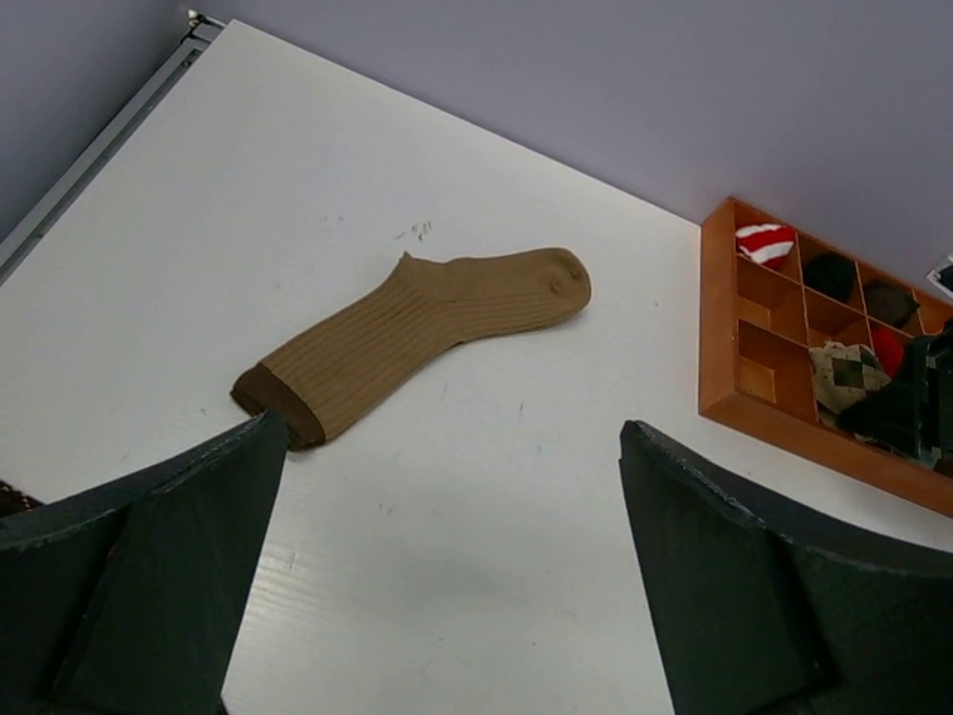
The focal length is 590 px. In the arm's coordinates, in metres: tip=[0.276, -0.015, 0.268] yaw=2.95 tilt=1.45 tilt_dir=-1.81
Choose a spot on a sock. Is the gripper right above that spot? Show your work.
Sock: pixel (325, 379)
Spot straight below the gripper: (319, 599)
Offset right in the image: about -0.020 m
Offset up in the image: about 0.144 m
Image right, in the arm's axes = (cos(yaw), sin(yaw)) = (cos(2.95), sin(2.95)) = (-0.982, 0.190)
Image up, in the arm's axes = (-sin(yaw), cos(yaw)) = (-0.190, -0.982)
Move = offset right * image right + offset up * image up = -0.020 * (-0.982, 0.190) + 0.144 * (-0.190, -0.982) = (-0.008, -0.145) m
Target = tip + move = (0.276, -0.015) + (-0.008, -0.145) = (0.268, -0.160) m
Distance to move = sqrt((-0.008)^2 + (-0.145)^2) = 0.145 m
Lined up (within 0.02 m)? 0.145 >= 0.02, so no
